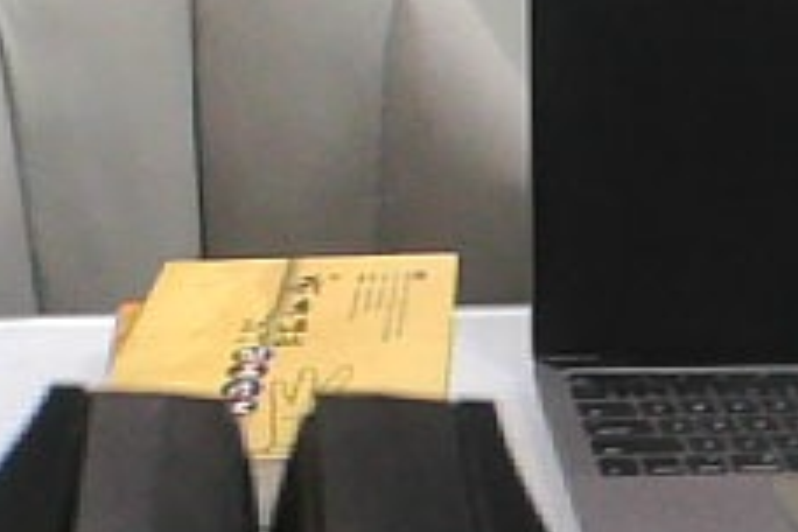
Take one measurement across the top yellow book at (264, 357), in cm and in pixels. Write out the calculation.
Real span ≈ 14.7 cm
Edge pixels: (113, 362), (448, 351)
Apparent span = sqrt((448 - 113)^2 + (362 - 351)^2) = 335 px
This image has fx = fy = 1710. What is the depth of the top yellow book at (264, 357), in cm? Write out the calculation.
Distance from the camera = focal length * real span / apparent span = 1710 * 14.7 / 335 = 75.0 cm
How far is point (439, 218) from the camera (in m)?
1.16
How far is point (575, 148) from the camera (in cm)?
84.6
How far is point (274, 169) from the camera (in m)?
1.22
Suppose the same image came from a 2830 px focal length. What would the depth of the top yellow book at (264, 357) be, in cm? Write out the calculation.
Distance from the camera = focal length * real span / apparent span = 2830 * 14.7 / 335 = 124.2 cm
